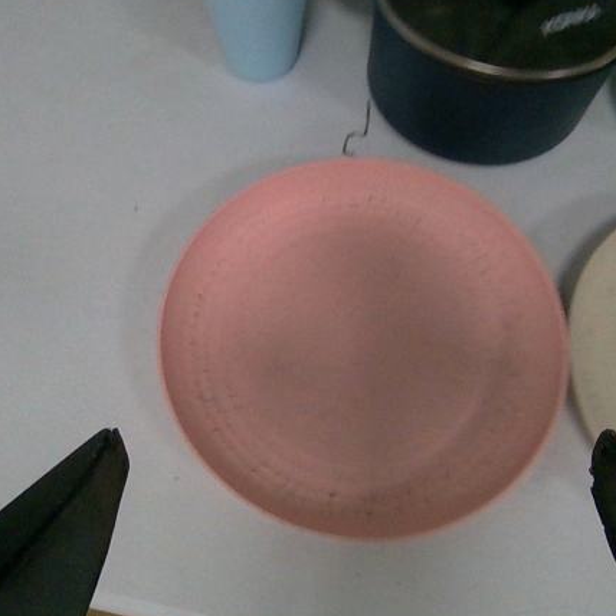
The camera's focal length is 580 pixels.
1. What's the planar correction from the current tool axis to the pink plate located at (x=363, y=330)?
Right by 0.036 m, down by 0.125 m.
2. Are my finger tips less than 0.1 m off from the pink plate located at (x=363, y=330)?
No.
